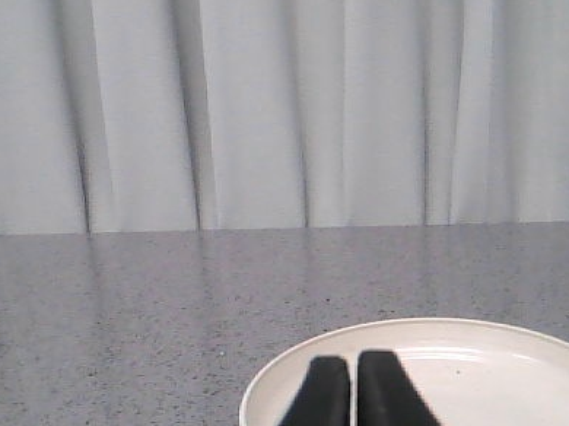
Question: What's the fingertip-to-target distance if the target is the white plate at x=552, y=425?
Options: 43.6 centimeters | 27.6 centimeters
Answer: 27.6 centimeters

